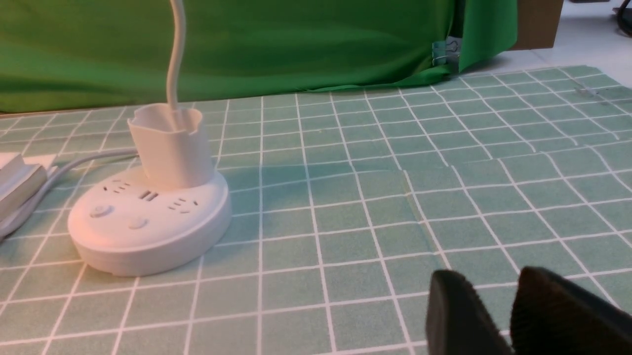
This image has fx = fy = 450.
[request] What distance separates the spot at pixel (274, 336) from the camera? A rough figure will do.
[reply] Around 0.30 m
[request] The spot at pixel (498, 293) — depth? A rough figure will do.
[reply] Around 0.32 m
[request] In this picture, how far from the camera is the spot at pixel (96, 96)? A rough figure will do.
[reply] Around 0.62 m
[request] Tell me which of the spot at pixel (362, 69) and the spot at pixel (163, 111) sits nearer to the lens.
[reply] The spot at pixel (163, 111)
[request] What is the distance between the camera and the spot at pixel (340, 60)? A rough figure will do.
[reply] Around 0.63 m
